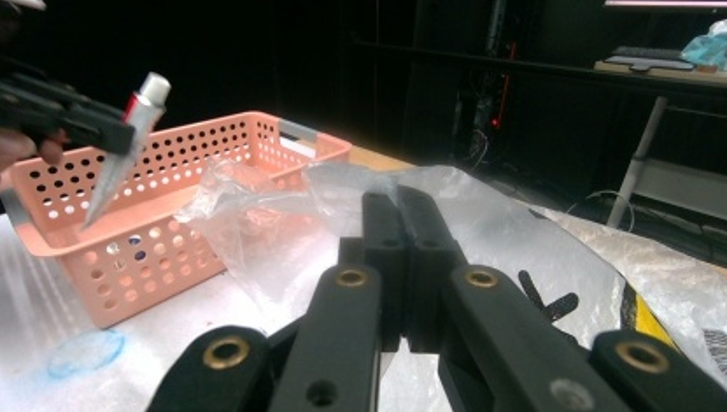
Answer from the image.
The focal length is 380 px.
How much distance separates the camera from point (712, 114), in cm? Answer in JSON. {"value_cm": 120.3}
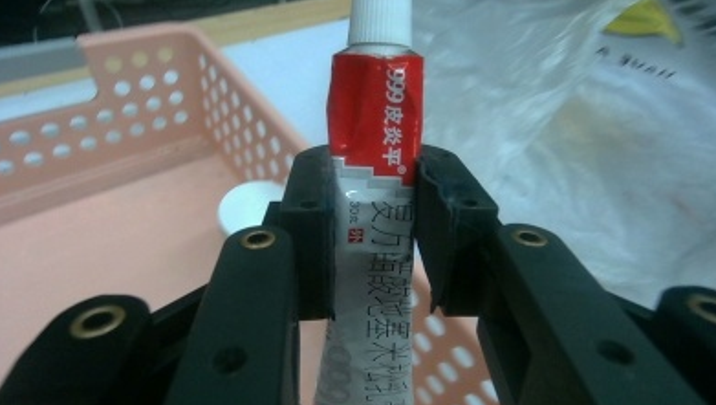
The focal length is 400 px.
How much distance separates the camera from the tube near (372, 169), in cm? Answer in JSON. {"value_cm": 9.8}
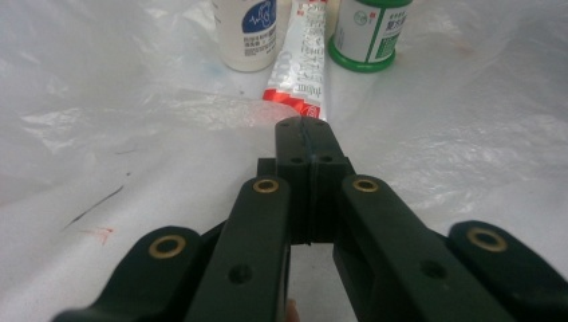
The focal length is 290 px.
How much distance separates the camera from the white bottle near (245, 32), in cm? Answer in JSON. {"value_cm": 13.9}
